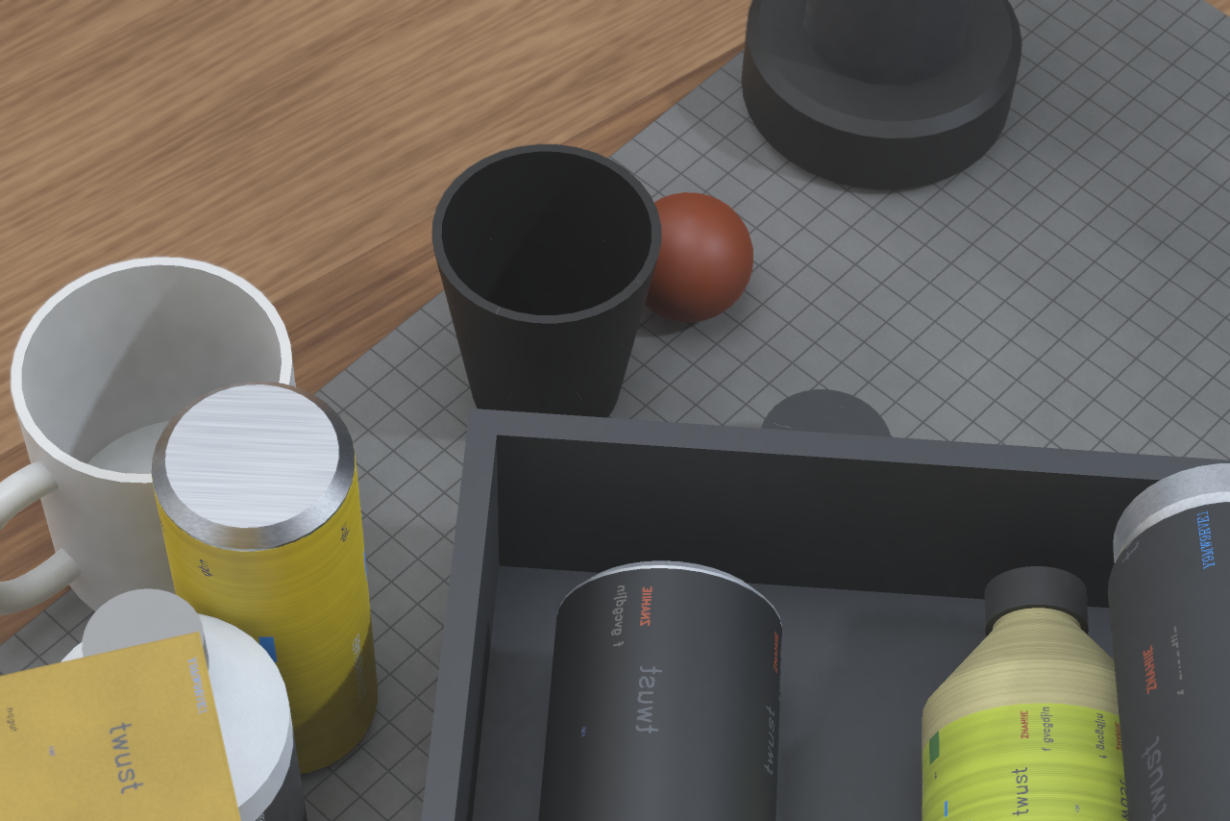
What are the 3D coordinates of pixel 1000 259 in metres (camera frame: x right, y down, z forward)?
(0.132, -0.052, 0.904)

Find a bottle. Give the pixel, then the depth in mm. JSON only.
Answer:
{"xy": [1027, 713], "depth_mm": 725}

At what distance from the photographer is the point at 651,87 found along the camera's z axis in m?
2.11

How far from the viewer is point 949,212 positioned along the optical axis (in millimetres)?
916

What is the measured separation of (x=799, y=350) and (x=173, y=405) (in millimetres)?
206

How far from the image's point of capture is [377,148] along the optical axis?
2062 mm

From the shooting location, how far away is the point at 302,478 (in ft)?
2.25

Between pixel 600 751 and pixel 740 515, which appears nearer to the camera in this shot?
pixel 600 751

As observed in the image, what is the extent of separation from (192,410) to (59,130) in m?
1.42

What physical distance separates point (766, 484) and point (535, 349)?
82mm

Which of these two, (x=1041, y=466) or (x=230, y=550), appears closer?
(x=230, y=550)

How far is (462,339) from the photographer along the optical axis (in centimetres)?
82.3

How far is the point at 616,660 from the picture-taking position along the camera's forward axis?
73.5cm

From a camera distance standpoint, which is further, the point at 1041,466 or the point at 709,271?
the point at 709,271

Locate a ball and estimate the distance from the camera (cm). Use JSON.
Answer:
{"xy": [699, 259], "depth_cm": 85.3}

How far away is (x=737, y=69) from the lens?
951 mm

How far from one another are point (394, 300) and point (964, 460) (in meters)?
0.22

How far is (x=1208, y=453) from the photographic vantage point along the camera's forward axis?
860mm

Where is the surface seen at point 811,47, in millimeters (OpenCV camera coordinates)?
(68, -125, 911)
